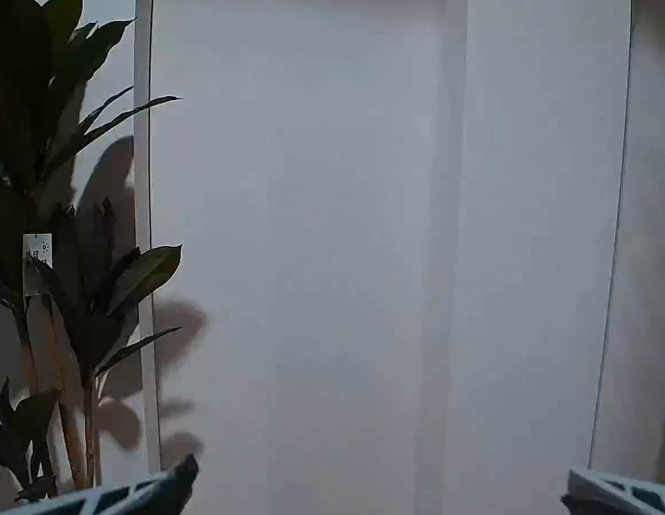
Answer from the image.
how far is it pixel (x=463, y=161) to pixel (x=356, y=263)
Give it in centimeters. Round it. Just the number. 42
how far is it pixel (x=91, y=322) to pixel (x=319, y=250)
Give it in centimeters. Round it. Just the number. 64
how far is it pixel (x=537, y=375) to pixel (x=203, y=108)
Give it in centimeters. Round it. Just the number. 120
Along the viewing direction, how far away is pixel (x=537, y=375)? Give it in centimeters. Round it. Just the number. 154
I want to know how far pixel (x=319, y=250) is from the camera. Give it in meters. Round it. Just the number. 1.61
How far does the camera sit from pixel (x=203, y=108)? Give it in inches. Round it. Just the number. 60
